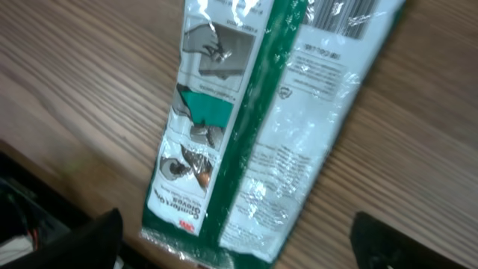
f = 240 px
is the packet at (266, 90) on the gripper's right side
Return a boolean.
True

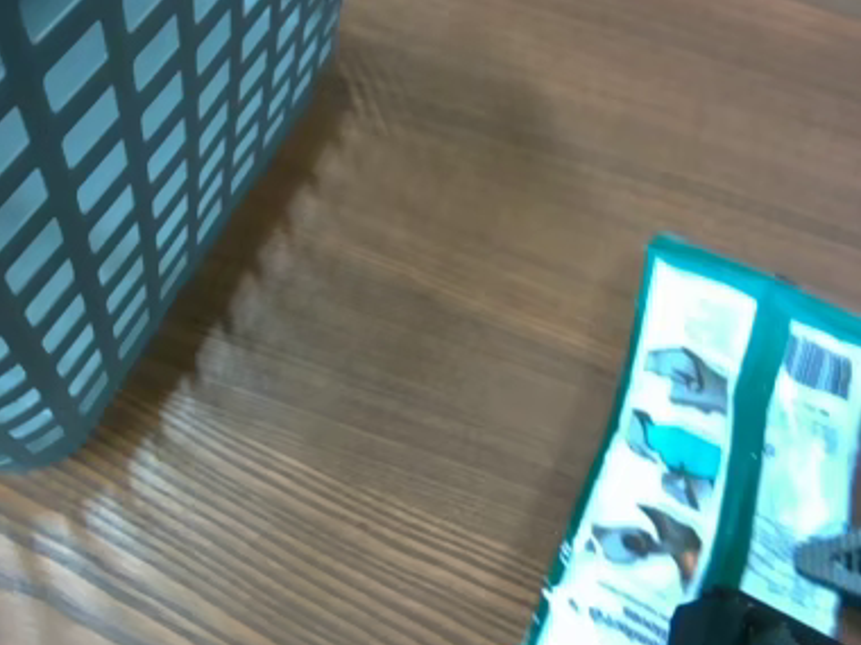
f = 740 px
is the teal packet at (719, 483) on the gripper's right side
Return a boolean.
True

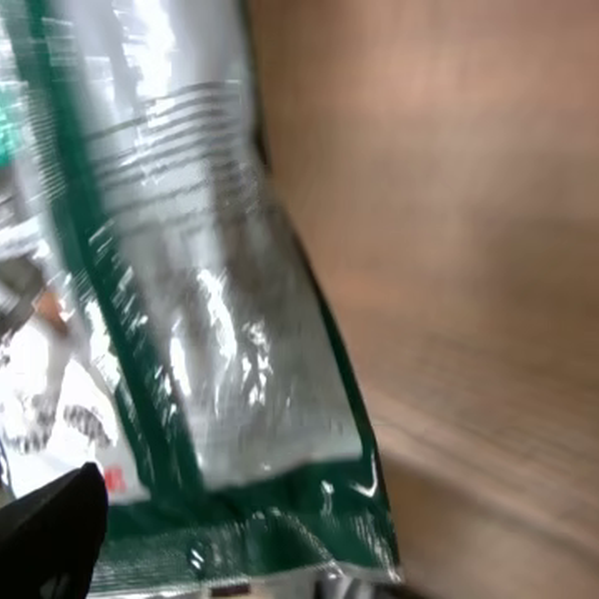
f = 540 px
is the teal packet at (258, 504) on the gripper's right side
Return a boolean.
False

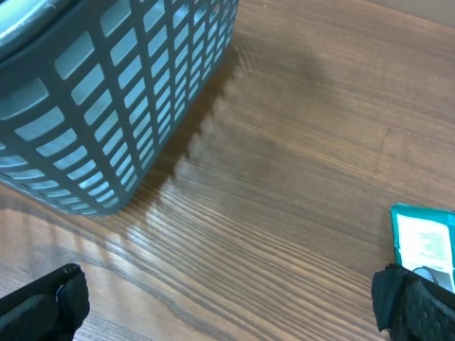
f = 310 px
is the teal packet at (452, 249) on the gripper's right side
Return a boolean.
True

